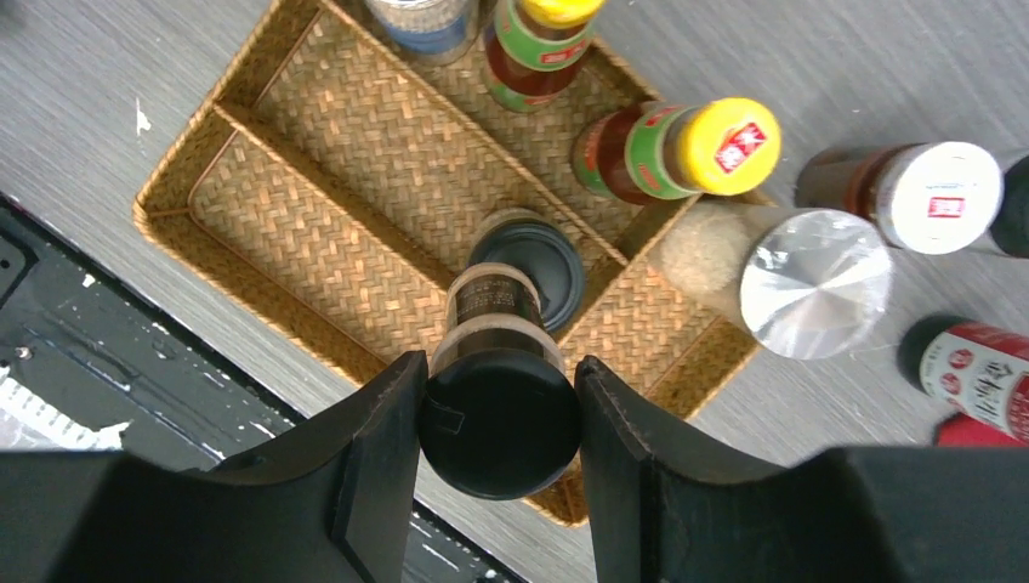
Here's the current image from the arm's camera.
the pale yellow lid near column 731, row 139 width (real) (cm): 3
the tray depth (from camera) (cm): 36
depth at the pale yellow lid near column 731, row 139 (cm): 18
